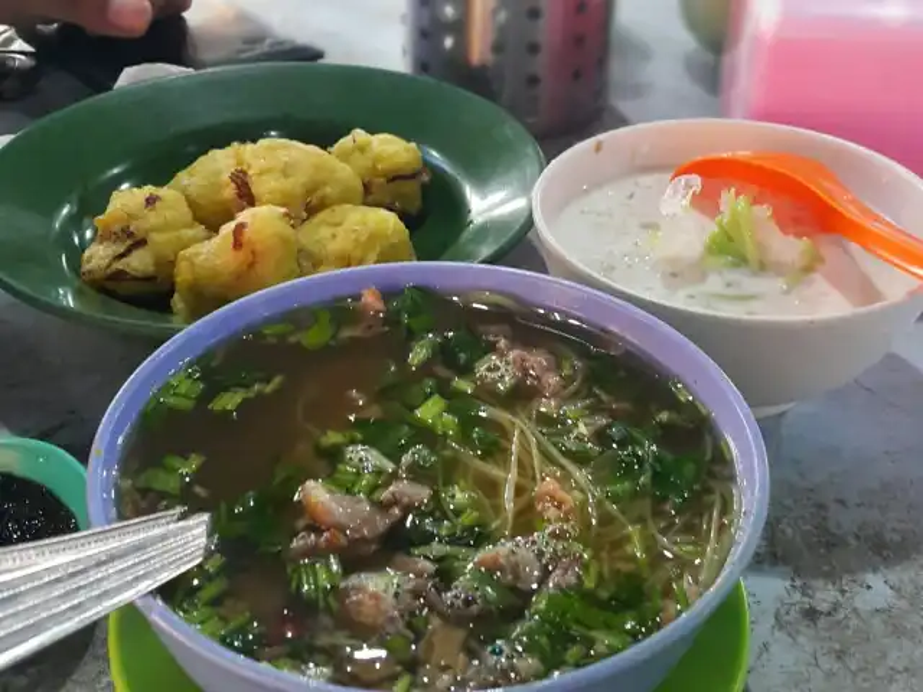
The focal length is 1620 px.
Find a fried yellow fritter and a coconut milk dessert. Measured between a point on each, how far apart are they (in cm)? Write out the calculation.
Fried yellow fritter: pixel (266, 180), depth ≈ 56.3 cm
Coconut milk dessert: pixel (710, 253), depth ≈ 53.2 cm
Difference in the image plane ≈ 15.2 cm
Depth difference = 56.3 − 53.2 = 3.1 cm
Straight-line distance = √(difference in the image plane² + depth difference²) = √(15.2² + 3.1²) = 15.5 cm
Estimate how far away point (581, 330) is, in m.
0.473
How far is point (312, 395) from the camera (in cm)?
46.1
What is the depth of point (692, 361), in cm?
45.0
